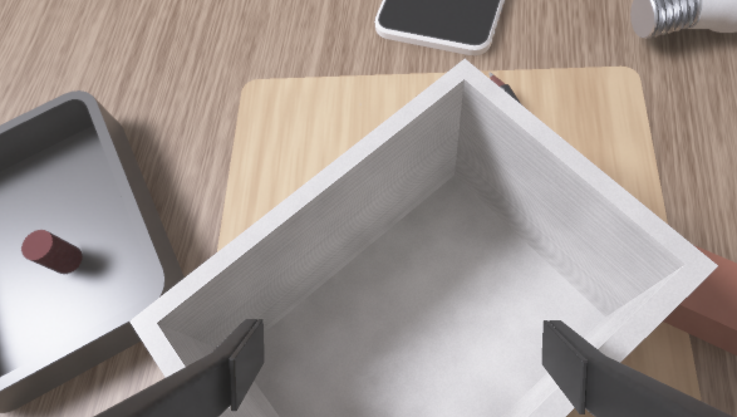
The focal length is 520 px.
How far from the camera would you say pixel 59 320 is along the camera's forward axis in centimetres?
27.8

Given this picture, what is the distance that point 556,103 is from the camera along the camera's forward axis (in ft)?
0.985

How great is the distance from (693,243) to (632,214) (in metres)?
0.111

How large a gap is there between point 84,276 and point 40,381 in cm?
5.8

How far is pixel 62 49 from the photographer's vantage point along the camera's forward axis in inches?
14.18

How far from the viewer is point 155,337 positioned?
0.592 feet

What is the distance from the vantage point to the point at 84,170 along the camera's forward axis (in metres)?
0.315

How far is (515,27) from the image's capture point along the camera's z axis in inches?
12.89

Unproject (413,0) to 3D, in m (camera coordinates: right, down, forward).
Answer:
(0.029, -0.131, 0.334)

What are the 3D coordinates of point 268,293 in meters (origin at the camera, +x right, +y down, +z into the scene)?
(-0.044, 0.037, 0.229)

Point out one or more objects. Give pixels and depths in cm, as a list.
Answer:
- bin (419, 310): 25.8 cm
- block (733, 308): 22.0 cm
- cap (52, 251): 26.9 cm
- tray (10, 294): 28.7 cm

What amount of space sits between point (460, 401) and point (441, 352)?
0.023 meters

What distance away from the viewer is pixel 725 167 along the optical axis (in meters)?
0.276

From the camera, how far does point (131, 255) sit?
0.289 metres
